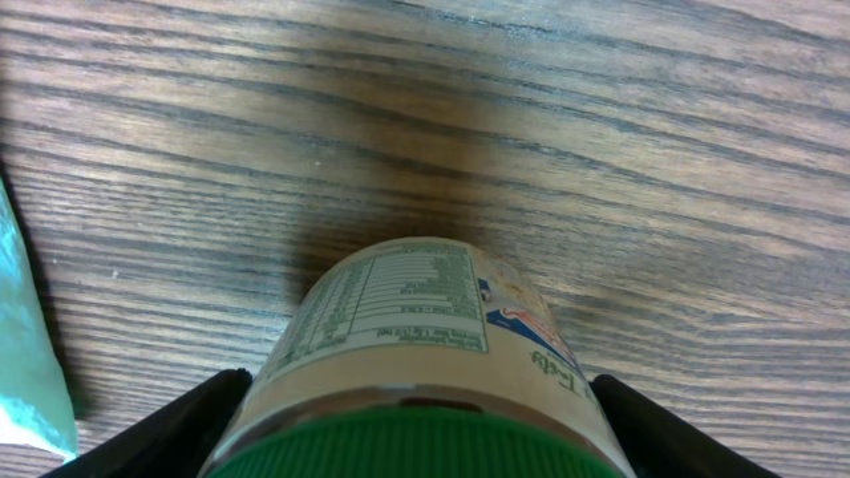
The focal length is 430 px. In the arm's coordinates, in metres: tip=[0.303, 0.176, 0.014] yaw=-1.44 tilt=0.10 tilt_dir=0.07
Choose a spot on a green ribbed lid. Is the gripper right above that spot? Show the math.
Green ribbed lid: at (415, 442)
Going straight down, the gripper lands at: (420, 342)
Offset right in the picture ≈ -0.001 m
Offset up in the picture ≈ 0.025 m, ignoring height (the point only appears below the landing spot because of the viewpoint)
Picture right, in the arm's axes = (cos(yaw), sin(yaw)) = (cos(-1.44), sin(-1.44)) = (0.130, -0.991)
Picture up, in the arm's axes = (-sin(yaw), cos(yaw)) = (0.991, 0.130)
Move = offset right × picture right + offset up × picture up = -0.001 × (0.130, -0.991) + 0.025 × (0.991, 0.130) = (0.025, 0.004) m
New position = tip + move = (0.303, 0.176) + (0.025, 0.004) = (0.328, 0.180) m
Distance to move = √(0.025² + 0.004²) = 0.025 m
Lined up (within 0.02 m)? 0.025 ≥ 0.02, so no
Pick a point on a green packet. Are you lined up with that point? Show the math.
Green packet: at (36, 412)
Going straight down, the gripper lands at: (420, 342)
Offset right in the picture ≈ -0.097 m
Offset up in the picture ≈ -0.014 m
Picture right, in the arm's axes = (cos(yaw), sin(yaw)) = (cos(-1.44), sin(-1.44)) = (0.130, -0.991)
Picture up, in the arm's axes = (-sin(yaw), cos(yaw)) = (0.991, 0.130)
Move = offset right × picture right + offset up × picture up = -0.097 × (0.130, -0.991) + (-0.014) × (0.991, 0.130) = (-0.026, 0.094) m
New position = tip + move = (0.303, 0.176) + (-0.026, 0.094) = (0.277, 0.270) m
Distance to move = √((-0.026)² + 0.094²) = 0.098 m
Lined up (within 0.02 m)? 0.098 ≥ 0.02, so no
